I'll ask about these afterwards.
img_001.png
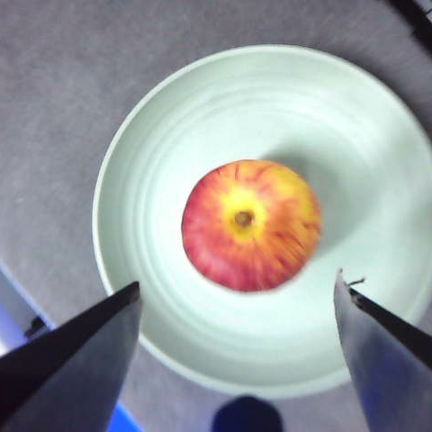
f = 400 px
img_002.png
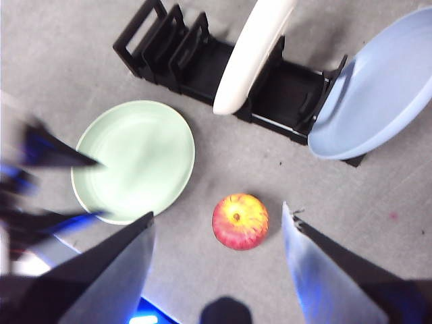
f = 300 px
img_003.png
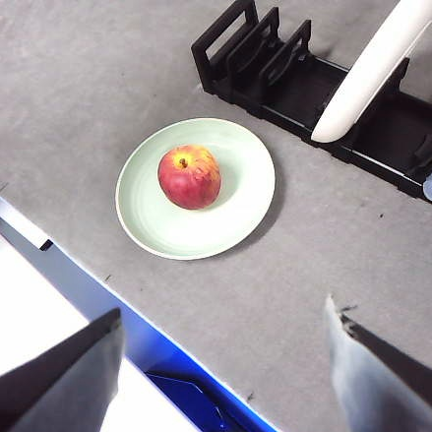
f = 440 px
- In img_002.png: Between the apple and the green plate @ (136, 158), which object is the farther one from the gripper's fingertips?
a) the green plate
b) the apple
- a
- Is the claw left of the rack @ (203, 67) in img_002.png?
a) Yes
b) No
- b
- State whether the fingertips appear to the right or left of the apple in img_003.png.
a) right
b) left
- a
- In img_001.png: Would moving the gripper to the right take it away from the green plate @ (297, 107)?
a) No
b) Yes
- a
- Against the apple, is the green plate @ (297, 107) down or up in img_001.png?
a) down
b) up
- b
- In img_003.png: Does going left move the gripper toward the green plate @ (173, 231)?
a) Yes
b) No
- a
